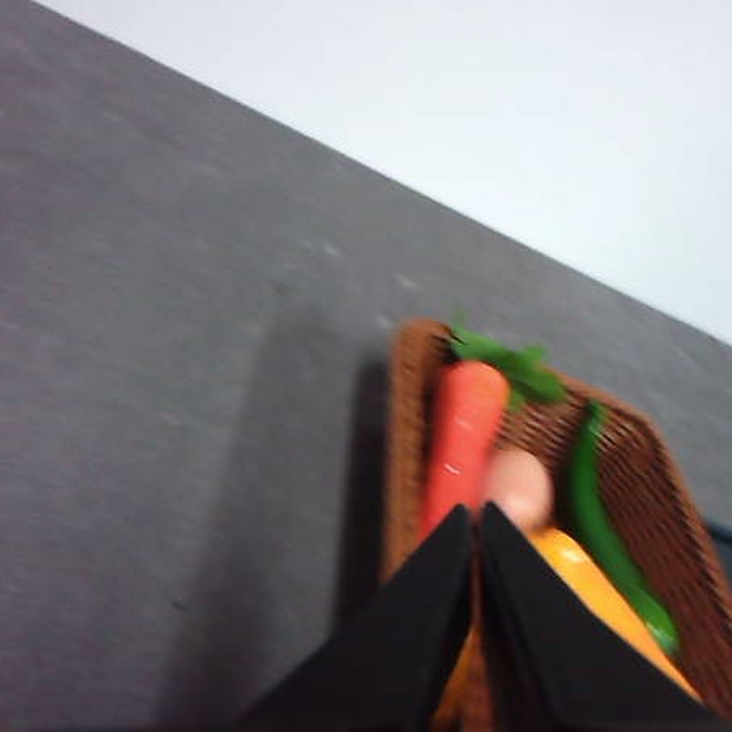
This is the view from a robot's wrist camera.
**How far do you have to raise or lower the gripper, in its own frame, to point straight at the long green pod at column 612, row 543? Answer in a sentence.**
Go 171 mm down.

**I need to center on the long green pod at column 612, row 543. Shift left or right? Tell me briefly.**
Looks like right.

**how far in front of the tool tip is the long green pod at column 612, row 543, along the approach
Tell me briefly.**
234 mm ahead.

